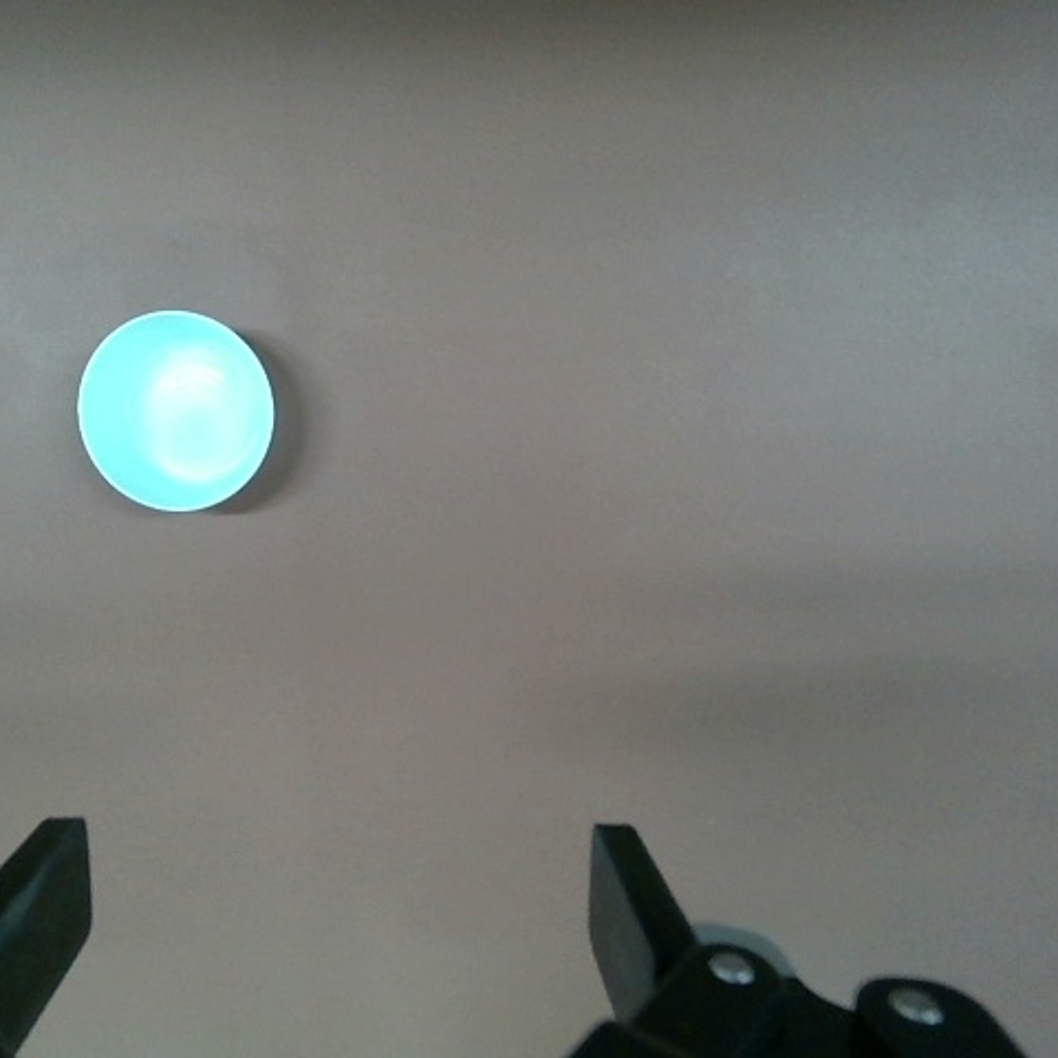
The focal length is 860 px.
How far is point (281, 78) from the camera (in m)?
0.525
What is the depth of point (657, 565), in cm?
55.4
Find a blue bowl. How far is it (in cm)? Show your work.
Pixel: (175, 415)
Edge pixels: (177, 311), (177, 512)
Size in the image = 512 - 311 = 201 px
Physical size ≈ 12.2 cm
Depth = focal length * physical size / size in the image = 860 * 12.2 / 201 = 52.2 cm
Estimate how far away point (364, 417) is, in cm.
55.0
